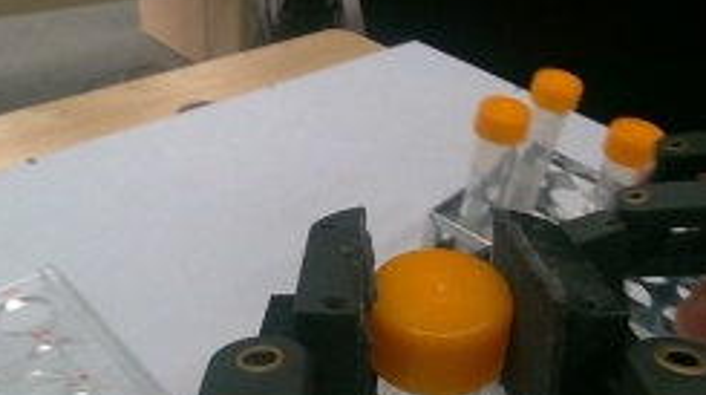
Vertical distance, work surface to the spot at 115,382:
7 centimeters
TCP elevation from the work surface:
16 centimeters
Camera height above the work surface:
23 centimeters
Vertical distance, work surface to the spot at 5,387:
7 centimeters
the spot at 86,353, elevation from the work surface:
7 centimeters
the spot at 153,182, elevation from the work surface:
0 centimeters
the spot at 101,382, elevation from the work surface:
7 centimeters
